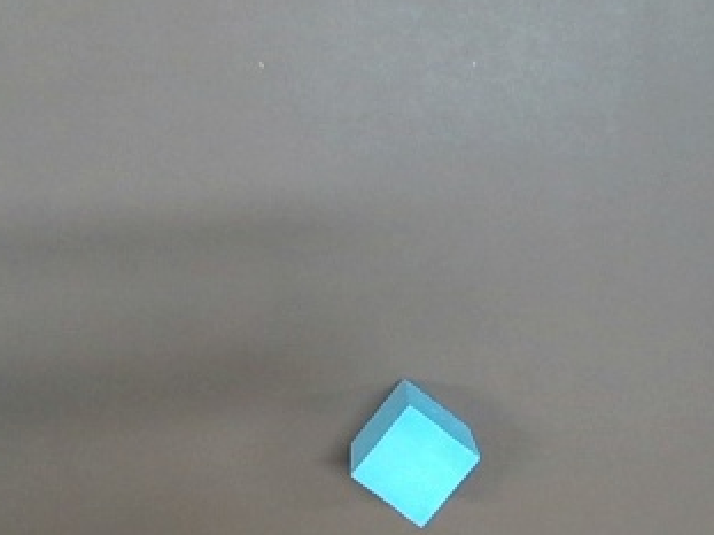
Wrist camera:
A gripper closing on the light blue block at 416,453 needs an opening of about 6.9 cm.
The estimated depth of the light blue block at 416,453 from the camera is 56.0 cm.
